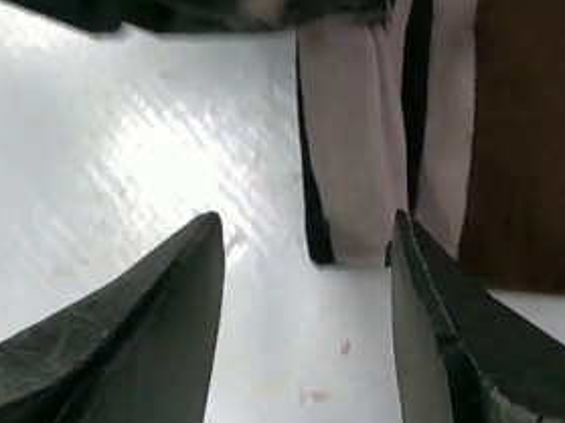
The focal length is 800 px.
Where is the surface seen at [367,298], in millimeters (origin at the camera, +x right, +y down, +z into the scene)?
(21, 21, 195)

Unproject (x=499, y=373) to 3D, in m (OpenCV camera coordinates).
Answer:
(0.021, 0.016, 0.078)

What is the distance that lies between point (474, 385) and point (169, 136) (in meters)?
0.140

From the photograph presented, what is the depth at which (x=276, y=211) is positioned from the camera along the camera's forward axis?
19.8 centimetres

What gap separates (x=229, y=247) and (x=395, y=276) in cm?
7.0

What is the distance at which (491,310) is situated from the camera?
98 millimetres

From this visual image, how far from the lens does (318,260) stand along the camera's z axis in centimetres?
18.8

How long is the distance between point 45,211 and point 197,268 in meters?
0.097

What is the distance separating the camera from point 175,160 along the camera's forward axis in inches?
7.97

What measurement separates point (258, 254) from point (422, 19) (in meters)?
0.070

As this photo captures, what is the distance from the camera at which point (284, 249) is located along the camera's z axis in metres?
0.198

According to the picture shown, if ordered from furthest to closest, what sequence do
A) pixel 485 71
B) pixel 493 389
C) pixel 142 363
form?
1. pixel 485 71
2. pixel 142 363
3. pixel 493 389

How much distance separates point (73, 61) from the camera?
206 mm

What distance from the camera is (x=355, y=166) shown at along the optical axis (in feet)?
0.567

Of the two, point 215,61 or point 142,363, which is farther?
point 215,61

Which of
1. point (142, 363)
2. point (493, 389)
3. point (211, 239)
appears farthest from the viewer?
point (211, 239)

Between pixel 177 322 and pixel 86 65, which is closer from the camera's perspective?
pixel 177 322

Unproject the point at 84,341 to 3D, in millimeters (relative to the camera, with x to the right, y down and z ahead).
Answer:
(-22, 14, 91)

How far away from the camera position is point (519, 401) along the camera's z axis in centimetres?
6.8

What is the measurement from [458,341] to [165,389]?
0.041 meters

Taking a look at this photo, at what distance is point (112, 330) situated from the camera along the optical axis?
0.308 ft

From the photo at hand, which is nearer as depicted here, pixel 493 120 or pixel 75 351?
pixel 75 351

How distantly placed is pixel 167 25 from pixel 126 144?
100 mm
